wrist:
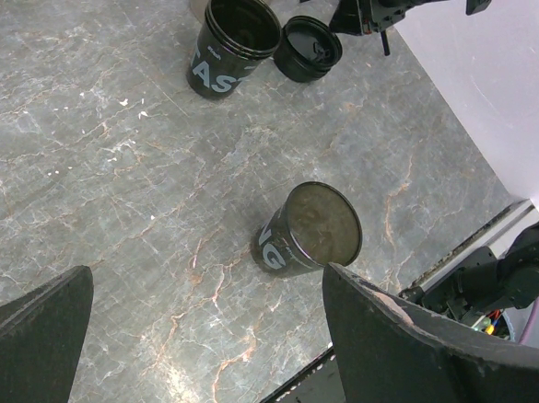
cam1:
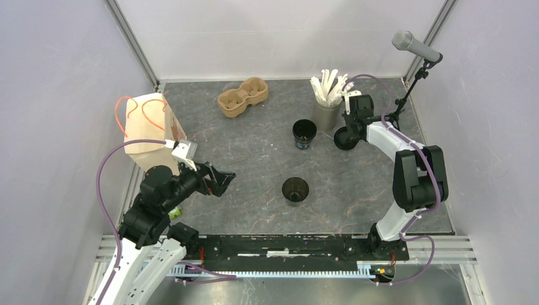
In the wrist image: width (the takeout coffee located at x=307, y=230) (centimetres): 10
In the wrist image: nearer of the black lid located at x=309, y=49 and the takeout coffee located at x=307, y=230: takeout coffee
